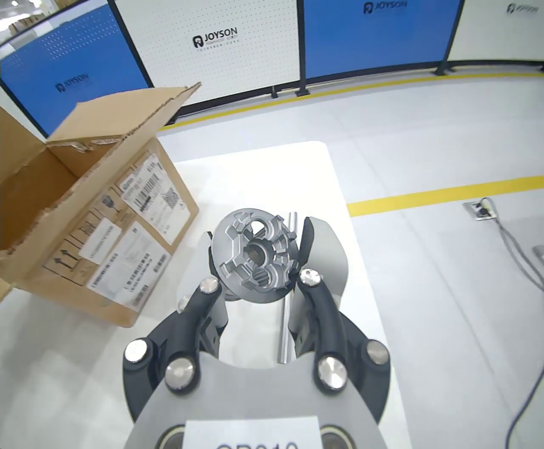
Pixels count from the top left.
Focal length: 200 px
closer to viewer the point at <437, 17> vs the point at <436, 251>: the point at <436, 251>
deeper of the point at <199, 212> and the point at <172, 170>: the point at <199, 212>
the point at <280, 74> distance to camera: 2.05 m
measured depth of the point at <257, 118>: 1.92 m
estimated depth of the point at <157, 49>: 1.81 m
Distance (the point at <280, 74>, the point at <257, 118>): 0.60 m
